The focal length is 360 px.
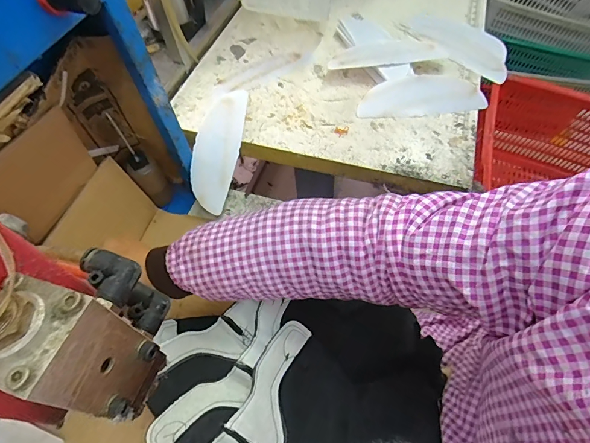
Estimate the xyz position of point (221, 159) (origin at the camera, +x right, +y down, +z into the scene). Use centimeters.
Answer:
(-12.0, -10.2, 58.7)

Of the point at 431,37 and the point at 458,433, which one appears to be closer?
the point at 458,433

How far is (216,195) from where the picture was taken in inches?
22.88

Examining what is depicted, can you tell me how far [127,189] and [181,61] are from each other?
0.971 feet

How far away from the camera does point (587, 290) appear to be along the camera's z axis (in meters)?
0.20

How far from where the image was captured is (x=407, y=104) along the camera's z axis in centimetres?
61.2

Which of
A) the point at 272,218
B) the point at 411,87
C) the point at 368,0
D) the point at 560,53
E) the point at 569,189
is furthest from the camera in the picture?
the point at 560,53

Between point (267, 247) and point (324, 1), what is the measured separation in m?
0.59

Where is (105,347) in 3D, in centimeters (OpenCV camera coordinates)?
(-7.2, 4.8, 13.7)

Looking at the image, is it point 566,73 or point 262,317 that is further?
point 566,73

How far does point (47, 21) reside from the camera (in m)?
0.31

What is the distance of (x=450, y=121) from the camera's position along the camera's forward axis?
603 millimetres

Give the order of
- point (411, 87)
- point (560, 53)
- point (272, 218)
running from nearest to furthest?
point (272, 218) < point (411, 87) < point (560, 53)

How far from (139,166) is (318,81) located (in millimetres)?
357

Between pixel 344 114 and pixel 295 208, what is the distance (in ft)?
1.06

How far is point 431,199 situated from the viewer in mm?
299

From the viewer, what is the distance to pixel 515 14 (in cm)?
118.4

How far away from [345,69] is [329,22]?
0.18m

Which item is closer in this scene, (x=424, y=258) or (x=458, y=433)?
(x=424, y=258)

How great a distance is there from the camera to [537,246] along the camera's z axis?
226 millimetres

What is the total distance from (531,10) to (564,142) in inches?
19.77

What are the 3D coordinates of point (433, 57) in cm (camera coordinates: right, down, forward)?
(25.7, -30.5, 66.7)

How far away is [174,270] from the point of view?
0.39 meters
